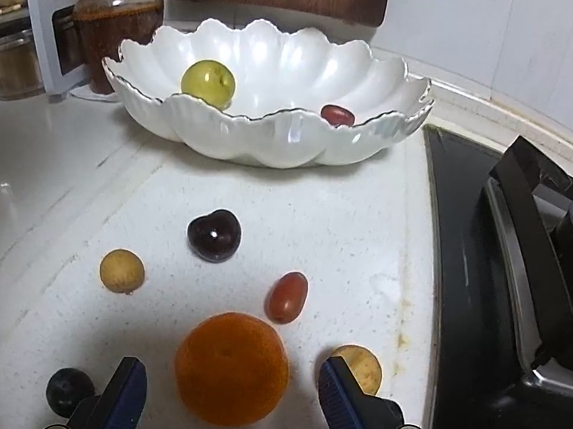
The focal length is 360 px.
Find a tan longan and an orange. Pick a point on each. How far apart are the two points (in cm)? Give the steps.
Tan longan: pixel (122, 270), depth: about 17.4 cm
Orange: pixel (232, 368), depth: about 12.4 cm
Difference across the image: about 6.4 cm
Depth difference = 17.4 - 12.4 = 5.0 cm
Straight-line distance = sqrt(difference across the image^2 + depth difference^2) = sqrt(6.4^2 + 5.0^2) = 8.1 cm
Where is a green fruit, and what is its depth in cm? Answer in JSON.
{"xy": [208, 82], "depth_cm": 28.1}
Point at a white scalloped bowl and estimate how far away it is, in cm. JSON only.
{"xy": [286, 138], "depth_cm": 20.1}
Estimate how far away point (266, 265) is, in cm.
20.1
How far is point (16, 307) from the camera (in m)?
0.18
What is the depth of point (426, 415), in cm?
14.1
